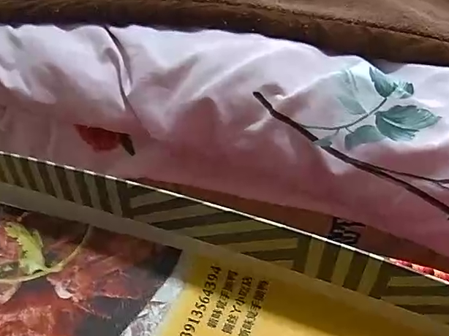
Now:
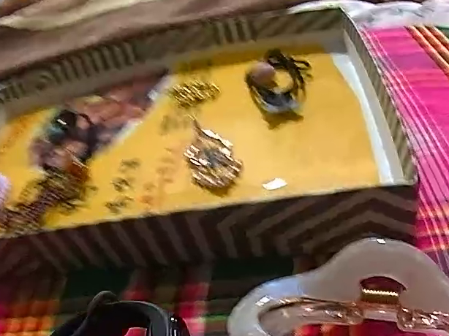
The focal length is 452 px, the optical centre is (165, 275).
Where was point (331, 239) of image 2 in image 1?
out of view
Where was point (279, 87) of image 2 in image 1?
out of view
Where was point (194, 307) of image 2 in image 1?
out of view
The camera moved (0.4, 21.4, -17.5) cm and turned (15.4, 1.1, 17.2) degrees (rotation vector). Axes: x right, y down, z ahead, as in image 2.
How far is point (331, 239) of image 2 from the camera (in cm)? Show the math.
In image 1: out of view, so can't triangulate
Estimated depth: about 17.4 cm
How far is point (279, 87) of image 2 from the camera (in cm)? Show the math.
In image 1: out of view, so can't triangulate
Estimated depth: about 28.3 cm
